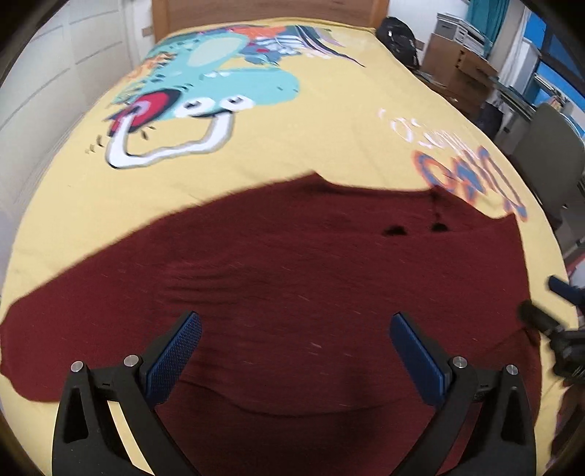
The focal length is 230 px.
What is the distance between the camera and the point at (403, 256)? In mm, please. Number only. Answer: 207
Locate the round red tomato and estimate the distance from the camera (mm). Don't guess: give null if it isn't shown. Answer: null
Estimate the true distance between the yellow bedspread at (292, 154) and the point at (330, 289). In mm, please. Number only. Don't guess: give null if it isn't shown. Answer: 188
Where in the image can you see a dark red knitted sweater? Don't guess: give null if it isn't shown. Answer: (292, 278)
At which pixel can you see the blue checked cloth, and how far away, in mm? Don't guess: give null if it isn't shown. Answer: null
